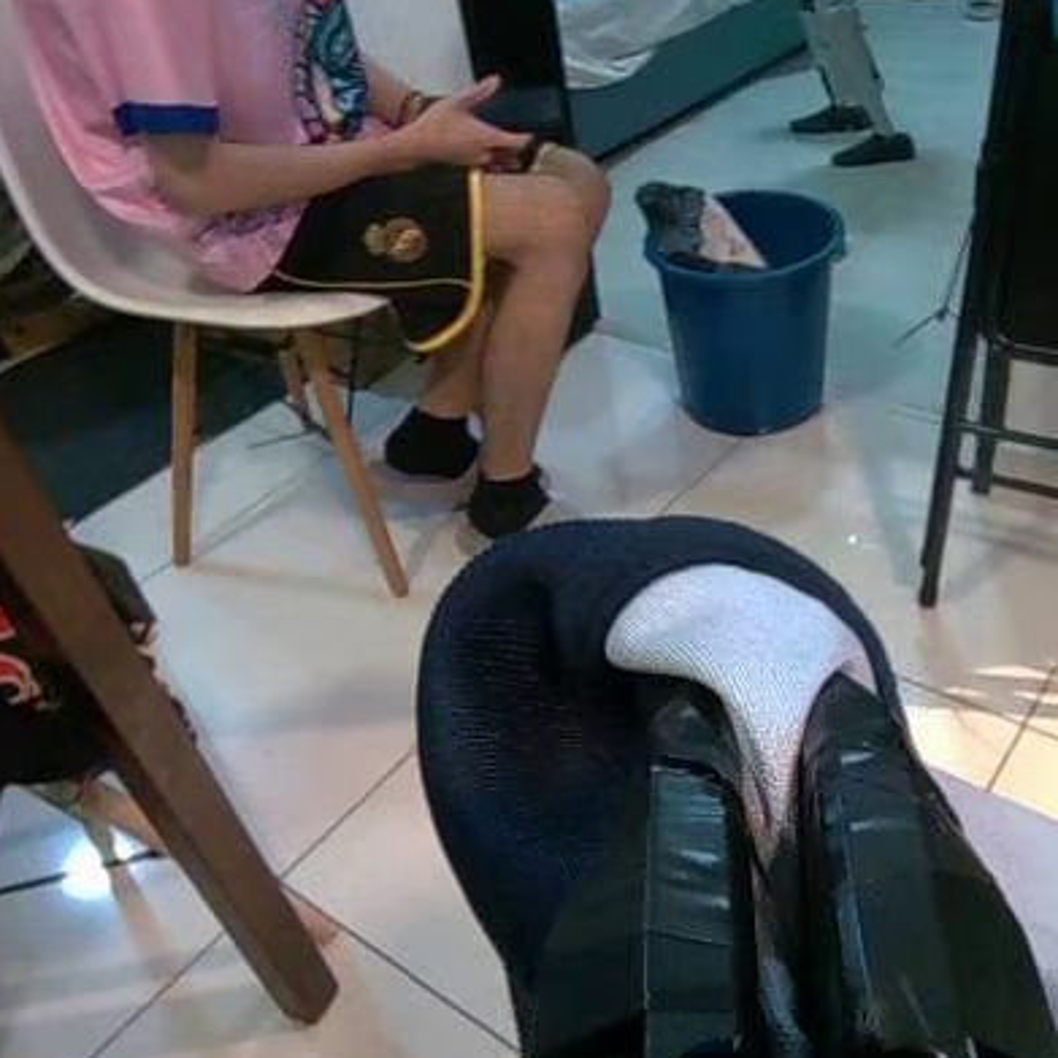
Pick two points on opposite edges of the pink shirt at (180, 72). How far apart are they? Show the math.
Physical size ≈ 31.7 cm
Edge pixels: (45, 109), (350, 27)
Size in pixels = √((350 − 45)² + (109 − 27)²) = 316 px
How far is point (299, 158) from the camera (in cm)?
107.1
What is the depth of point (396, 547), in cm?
135.7
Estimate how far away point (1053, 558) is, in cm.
126.4
